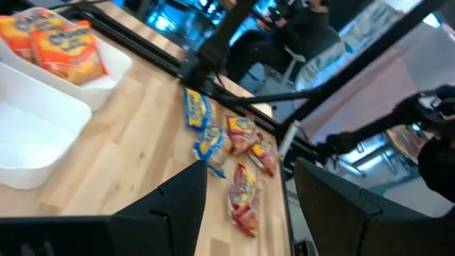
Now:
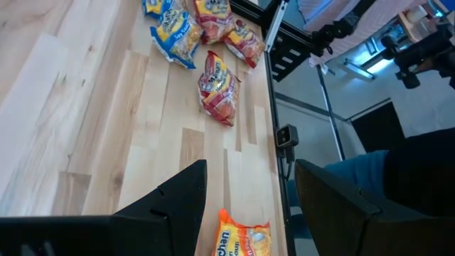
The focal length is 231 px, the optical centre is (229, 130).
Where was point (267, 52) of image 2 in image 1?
[281, 161]
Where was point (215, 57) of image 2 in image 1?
[243, 169]
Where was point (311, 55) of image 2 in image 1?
[316, 162]
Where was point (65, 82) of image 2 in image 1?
[118, 188]
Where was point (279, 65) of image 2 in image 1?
[287, 169]
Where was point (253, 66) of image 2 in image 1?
[271, 176]
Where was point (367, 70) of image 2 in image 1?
[358, 168]
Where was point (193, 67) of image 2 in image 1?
[223, 176]
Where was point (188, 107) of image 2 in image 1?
[216, 216]
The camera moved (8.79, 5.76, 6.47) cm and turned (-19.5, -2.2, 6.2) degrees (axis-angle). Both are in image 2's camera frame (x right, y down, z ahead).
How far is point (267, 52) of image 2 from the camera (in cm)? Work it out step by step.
Match in image 1: (281, 161)
Lens distortion: small
Corrected for the turn = (281, 161) rotated by (19.5, 2.2, -6.2) degrees = (290, 75)
Parallax in x = 290 − 267 = 23 px
Pixels from centre = 290 − 229 = 61 px
Depth = (focal length × move right − pixels from centre × move ahead) / parallax = (231 × 8.79 − 61 × 6.47) / 23 = (2030.49 − 394.67) / 23 = 1635.82 / 23 = 71.1 cm
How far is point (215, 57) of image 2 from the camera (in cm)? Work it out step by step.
Match in image 1: (243, 169)
Lens distortion: small
Corrected for the turn = (243, 169) rotated by (19.5, 2.2, -6.2) degrees = (252, 87)
Parallax in x = 252 − 215 = 37 px
Pixels from centre = 252 − 229 = 23 px
Depth = (focal length × move right − pixels from centre × move ahead) / parallax = (231 × 8.79 − 23 × 6.47) / 37 = (2030.49 − 148.81) / 37 = 1881.68 / 37 = 50.9 cm
